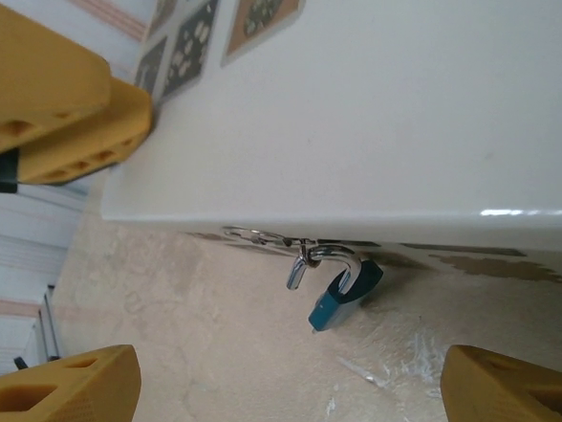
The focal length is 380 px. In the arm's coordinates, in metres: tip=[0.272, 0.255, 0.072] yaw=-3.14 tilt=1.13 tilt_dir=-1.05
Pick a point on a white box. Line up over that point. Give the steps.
White box: pixel (366, 115)
Where the gripper would land: (414, 374)
Offset right in the picture ≈ 0.045 m, ignoring height (the point only appears left of the landing spot because of the viewpoint)
Offset up in the picture ≈ 0.034 m
Picture right, in the arm's axes = (cos(yaw), sin(yaw)) = (cos(-3.14), sin(-3.14)) = (-1.000, -0.002)
Picture up, in the arm's axes = (-sin(yaw), cos(yaw)) = (0.002, -1.000)
Move = offset right × picture right + offset up × picture up = 0.045 × (-1.000, -0.002) + 0.034 × (0.002, -1.000) = (-0.045, -0.034) m
Target = tip + move = (0.272, 0.255) + (-0.045, -0.034) = (0.227, 0.221) m
Length of the move = √((-0.045)² + (-0.034)²) = 0.056 m
Lined up before the move (within 0.02 m)? 0.056 ≥ 0.02, so no
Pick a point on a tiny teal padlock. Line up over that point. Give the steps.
Tiny teal padlock: pixel (346, 296)
Where the gripper would land: (414, 374)
Offset right in the picture ≈ -0.010 m
Offset up in the picture ≈ 0.025 m
Picture right, in the arm's axes = (cos(yaw), sin(yaw)) = (cos(-3.14), sin(-3.14)) = (-1.000, -0.002)
Picture up, in the arm's axes = (-sin(yaw), cos(yaw)) = (0.002, -1.000)
Move = offset right × picture right + offset up × picture up = -0.010 × (-1.000, -0.002) + 0.025 × (0.002, -1.000) = (0.010, -0.025) m
Target = tip + move = (0.272, 0.255) + (0.010, -0.025) = (0.282, 0.230) m
Length of the move = √(0.010² + (-0.025)²) = 0.027 m
Lined up before the move (within 0.02 m)? 0.027 ≥ 0.02, so no
